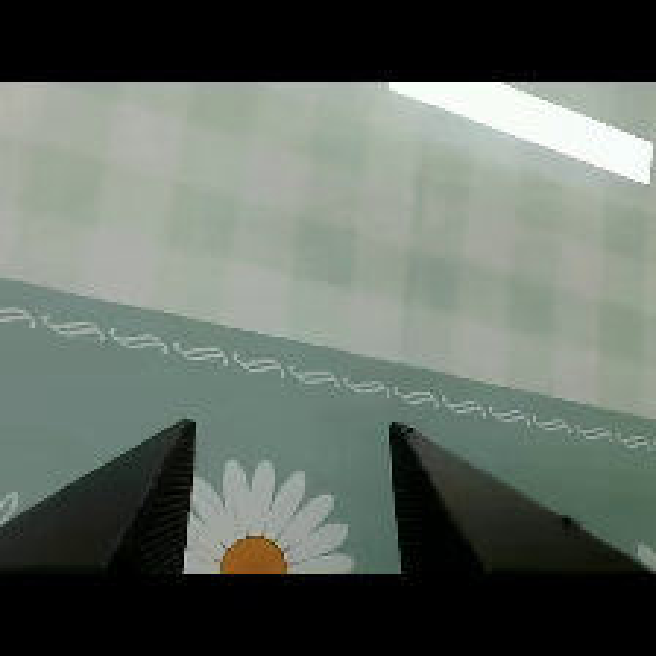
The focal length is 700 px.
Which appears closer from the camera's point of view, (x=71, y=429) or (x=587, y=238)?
(x=71, y=429)

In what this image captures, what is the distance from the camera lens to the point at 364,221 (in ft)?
1.456

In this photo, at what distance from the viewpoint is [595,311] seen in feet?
1.638

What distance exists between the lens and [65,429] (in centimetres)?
35.8

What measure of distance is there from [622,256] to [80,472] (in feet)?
1.322

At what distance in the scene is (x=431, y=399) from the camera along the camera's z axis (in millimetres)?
439

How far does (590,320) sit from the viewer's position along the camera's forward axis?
0.496 m

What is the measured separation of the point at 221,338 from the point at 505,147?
25.0 cm

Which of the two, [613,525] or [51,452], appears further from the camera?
[613,525]

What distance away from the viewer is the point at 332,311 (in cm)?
42.5

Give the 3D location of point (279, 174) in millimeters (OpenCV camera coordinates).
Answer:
(-16, -100, 428)

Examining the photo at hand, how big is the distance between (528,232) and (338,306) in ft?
0.519

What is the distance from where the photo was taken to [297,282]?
1.376 feet

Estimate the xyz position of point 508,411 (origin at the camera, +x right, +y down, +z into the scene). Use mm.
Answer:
(132, 47, 458)

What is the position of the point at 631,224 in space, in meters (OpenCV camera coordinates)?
(0.243, -0.086, 0.525)

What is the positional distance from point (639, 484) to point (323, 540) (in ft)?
0.785

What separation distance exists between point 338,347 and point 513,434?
0.134 m

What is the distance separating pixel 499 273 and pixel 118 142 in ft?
0.844

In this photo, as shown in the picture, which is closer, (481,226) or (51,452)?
(51,452)

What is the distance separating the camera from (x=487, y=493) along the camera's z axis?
0.093m

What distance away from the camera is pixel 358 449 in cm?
41.4
